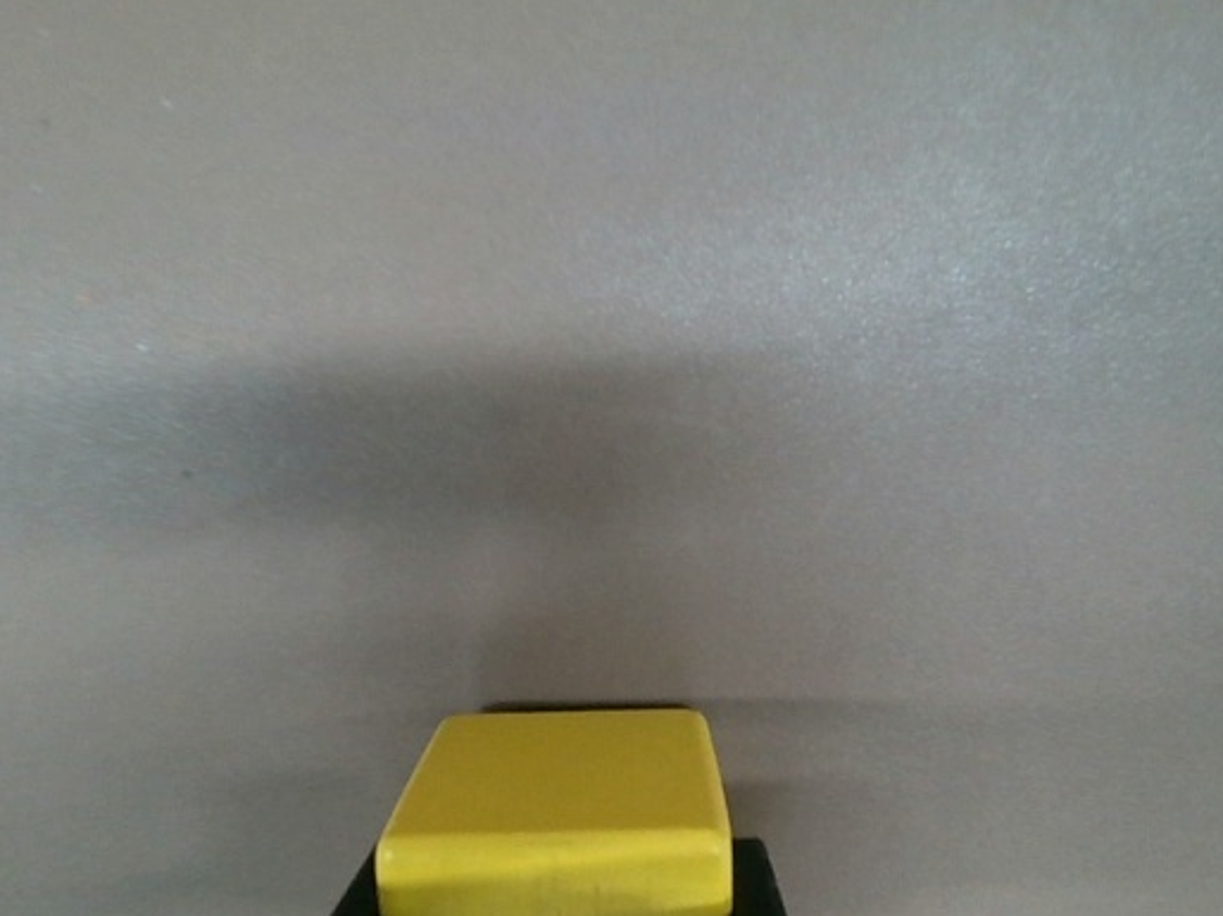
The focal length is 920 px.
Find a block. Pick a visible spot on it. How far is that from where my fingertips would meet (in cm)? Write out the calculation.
Where the fingertips would meet: at (568, 883), depth ~ 16.4 cm
Block: at (553, 855), depth ~ 12.8 cm
Forward = object depth - fingertip depth = 12.8 - 16.4 = -3.6 cm
Right of the fingertips ~ 0.0 cm
Down from the fingertips ~ -1.7 cm
Straight-line distance = sqrt(forward**2 + right**2 + down**2) = sqrt((-3.6)**2 + 0.0**2 + (-1.7)**2) = 4.0 cm
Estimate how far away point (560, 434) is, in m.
0.17
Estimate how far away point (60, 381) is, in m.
0.17
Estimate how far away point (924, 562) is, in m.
0.17
